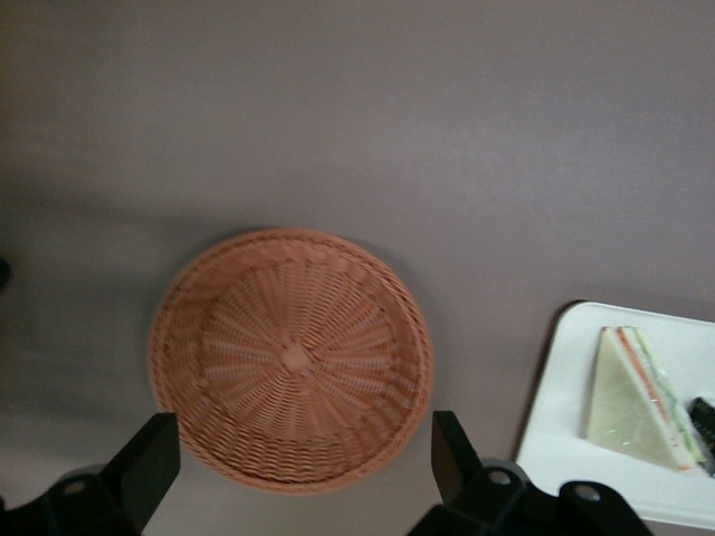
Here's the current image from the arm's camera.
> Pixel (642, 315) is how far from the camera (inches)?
Maybe 19.4 inches.
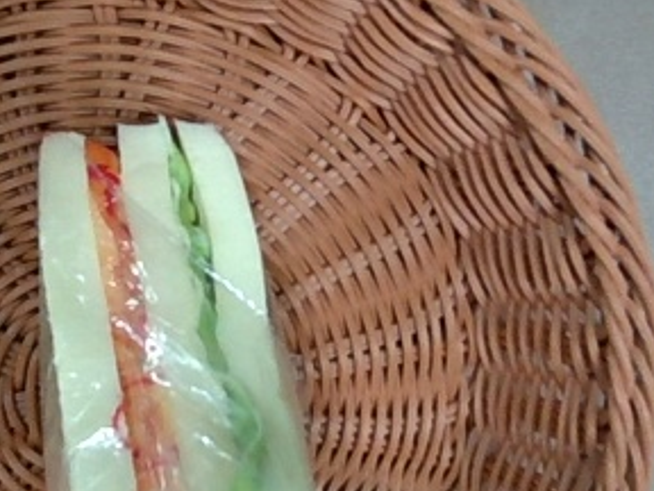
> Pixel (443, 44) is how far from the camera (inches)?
Maybe 8.2 inches.
